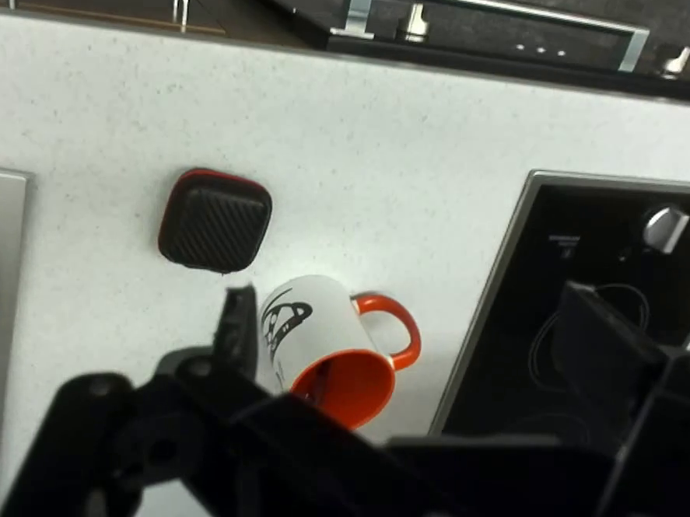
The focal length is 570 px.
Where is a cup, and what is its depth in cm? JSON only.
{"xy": [335, 372], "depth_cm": 46.7}
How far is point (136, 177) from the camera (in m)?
0.397
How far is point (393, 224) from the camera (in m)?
0.470
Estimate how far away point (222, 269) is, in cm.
42.2
